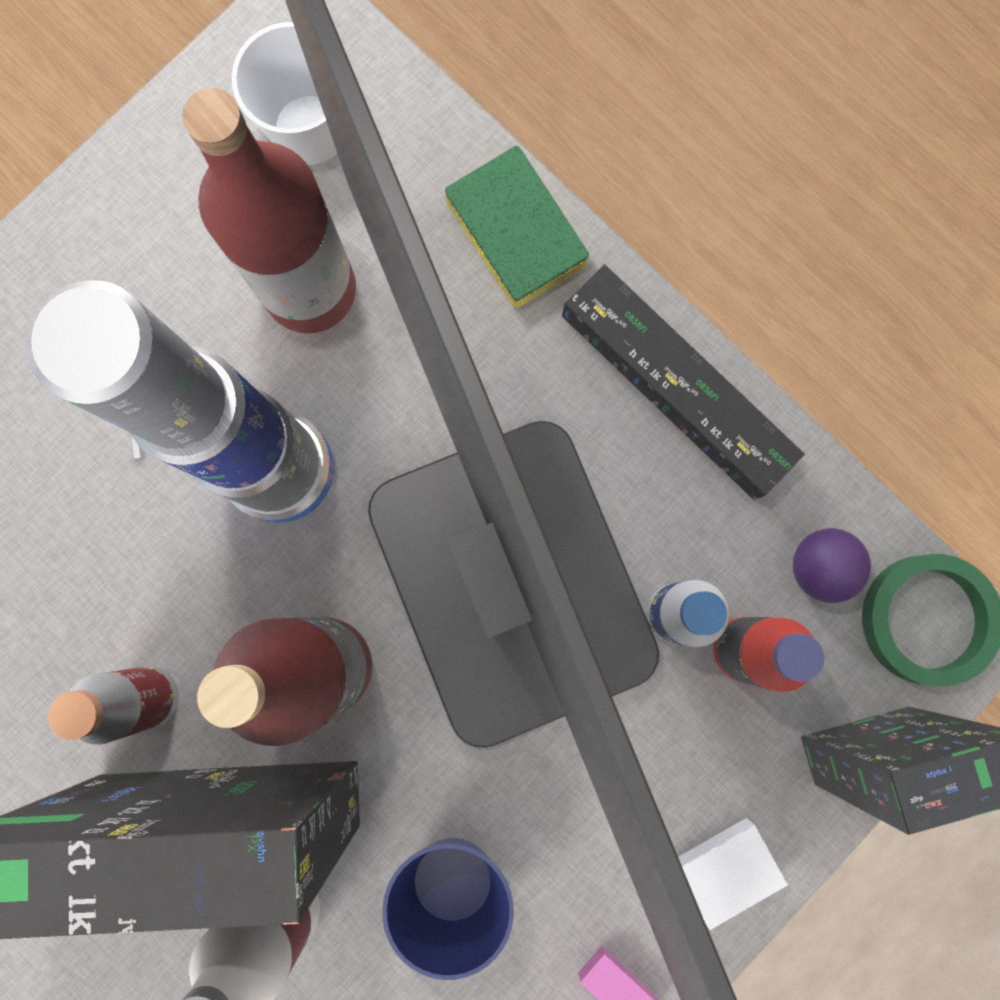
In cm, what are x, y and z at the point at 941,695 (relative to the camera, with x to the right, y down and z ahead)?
(34.2, 15.1, 83.3)

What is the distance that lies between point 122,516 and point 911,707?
62.8 cm

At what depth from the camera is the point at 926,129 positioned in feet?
6.060

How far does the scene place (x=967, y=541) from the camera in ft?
5.820

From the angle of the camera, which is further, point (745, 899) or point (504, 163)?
point (504, 163)

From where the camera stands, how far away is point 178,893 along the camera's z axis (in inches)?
22.18

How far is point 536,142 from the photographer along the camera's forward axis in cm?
184.1

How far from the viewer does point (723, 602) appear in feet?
2.392

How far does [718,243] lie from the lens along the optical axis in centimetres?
182.4

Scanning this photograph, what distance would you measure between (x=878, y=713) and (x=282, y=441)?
0.497m

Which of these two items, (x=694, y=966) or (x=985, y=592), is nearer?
(x=694, y=966)

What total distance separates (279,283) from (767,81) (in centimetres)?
140.2

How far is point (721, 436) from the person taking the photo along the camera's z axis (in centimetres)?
81.5

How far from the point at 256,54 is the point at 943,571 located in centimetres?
65.2

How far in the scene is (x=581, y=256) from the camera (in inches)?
33.09

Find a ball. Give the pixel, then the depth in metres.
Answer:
[831, 565], 0.788 metres

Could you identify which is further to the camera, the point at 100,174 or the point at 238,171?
the point at 100,174

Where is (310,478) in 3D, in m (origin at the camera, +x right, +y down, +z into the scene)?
(-0.139, -0.016, 0.788)
